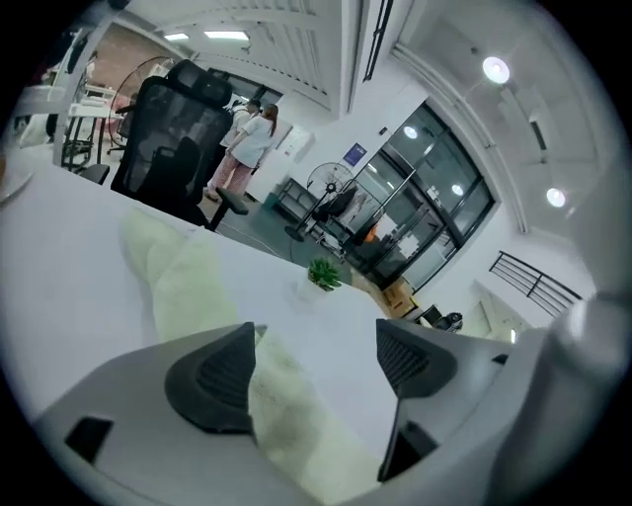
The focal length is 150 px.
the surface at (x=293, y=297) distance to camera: 0.9 ft
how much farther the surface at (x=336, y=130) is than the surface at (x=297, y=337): 7.5 ft
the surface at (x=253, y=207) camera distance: 8.0 ft
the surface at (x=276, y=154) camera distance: 7.9 ft
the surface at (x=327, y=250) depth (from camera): 10.5 ft
